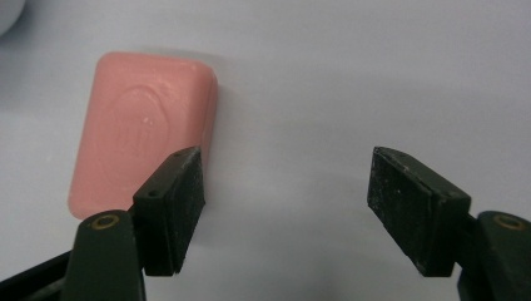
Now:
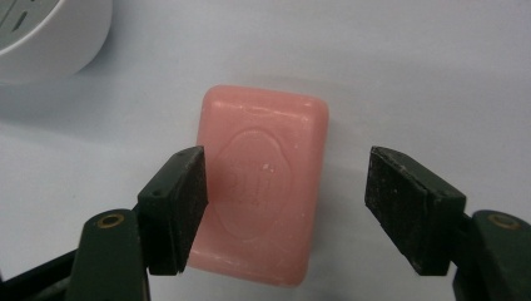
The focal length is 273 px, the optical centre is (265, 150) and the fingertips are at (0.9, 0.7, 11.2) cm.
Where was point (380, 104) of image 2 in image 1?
[271, 76]
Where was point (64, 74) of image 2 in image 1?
out of view
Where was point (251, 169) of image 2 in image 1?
[133, 122]
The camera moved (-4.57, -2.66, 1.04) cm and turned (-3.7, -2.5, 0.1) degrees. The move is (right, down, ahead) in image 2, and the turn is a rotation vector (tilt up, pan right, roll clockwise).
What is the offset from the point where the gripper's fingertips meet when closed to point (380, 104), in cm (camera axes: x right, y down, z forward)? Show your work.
Same point in image 1: (271, 76)
Lens distortion: small
Without the rotation = (271, 76) rotated by (3.7, 2.5, -0.1) degrees = (283, 57)
Shift in x = 283 - 380 = -97 px
Pixels from centre = 283 - 265 = 18 px
Depth = (focal length * move right - pixels from centre * move ahead) / shift = (273 * (-4.57) - 18 * 1.04) / (-97) = (-1247.61 - 18.72) / (-97) = -1266.33 / (-97) = 13.1 cm
Right of the camera = (x - centre x) * depth / focal length = (380 - 265) * 13.1 / 273 = 5.5 cm
Down from the camera = (y - centre y) * depth / focal length = (104 - 150) * 13.1 / 273 = -2.2 cm
Offset = (right, down, depth) - fingertips = (5.5, -2.2, 13.1) - (0.9, 0.7, 11.2) = (4.6, -2.9, 1.9) cm
Between the fingers? no
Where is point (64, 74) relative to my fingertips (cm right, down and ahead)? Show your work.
Same point in image 1: out of view, so can't triangulate
Depth by eye: about 12.6 cm
Right of the camera = (x - centre x) * depth / focal length = (64 - 265) * 12.6 / 273 = -9.3 cm
Down from the camera = (y - centre y) * depth / focal length = (74 - 150) * 12.6 / 273 = -3.5 cm
Offset = (right, down, depth) - fingertips = (-9.3, -3.5, 12.6) - (0.9, 0.7, 11.2) = (-10.2, -4.2, 1.4) cm
Between the fingers? no
